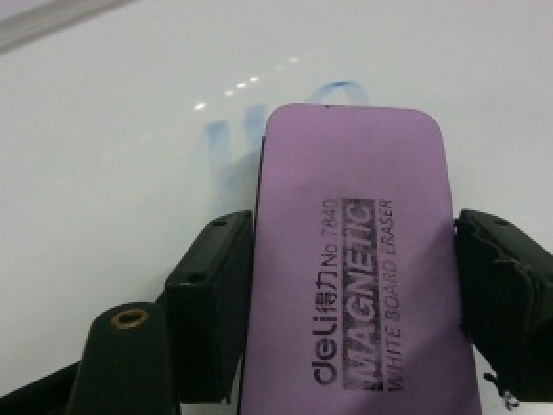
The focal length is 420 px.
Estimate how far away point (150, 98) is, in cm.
15.7
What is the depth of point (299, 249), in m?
0.09
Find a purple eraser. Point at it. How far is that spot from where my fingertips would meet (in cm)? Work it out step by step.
Where the fingertips would meet: pixel (351, 257), depth ≈ 11.4 cm
Purple eraser: pixel (358, 375), depth ≈ 7.8 cm
Ahead = object depth - fingertip depth = 7.8 - 11.4 = -3.6 cm
Right of the fingertips ≈ -0.2 cm
Down from the fingertips ≈ 2.0 cm
Distance = sqrt(ahead^2 + right^2 + down^2) = sqrt((-3.6)^2 + (-0.2)^2 + 2.0^2) = 4.1 cm
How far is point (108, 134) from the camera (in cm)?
14.8
